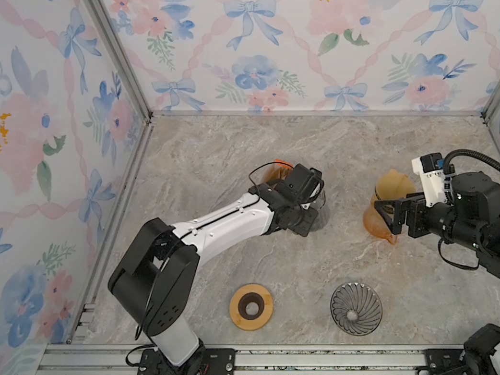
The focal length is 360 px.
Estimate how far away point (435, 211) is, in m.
0.624
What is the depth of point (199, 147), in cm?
114.8
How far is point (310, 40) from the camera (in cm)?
107.3
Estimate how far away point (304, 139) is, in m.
1.176
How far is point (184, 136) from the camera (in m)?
1.183
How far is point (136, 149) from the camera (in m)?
1.209
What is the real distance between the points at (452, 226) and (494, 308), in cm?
40.8
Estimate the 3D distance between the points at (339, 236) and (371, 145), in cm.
35.1
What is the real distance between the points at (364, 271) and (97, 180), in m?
0.760
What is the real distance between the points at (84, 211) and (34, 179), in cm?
21.6
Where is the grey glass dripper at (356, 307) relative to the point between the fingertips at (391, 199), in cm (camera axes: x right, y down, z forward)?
-5.8, 25.6, 8.2
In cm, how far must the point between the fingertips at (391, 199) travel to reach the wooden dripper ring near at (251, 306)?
41.2
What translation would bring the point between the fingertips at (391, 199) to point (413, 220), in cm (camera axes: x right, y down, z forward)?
1.1, 2.1, -10.8
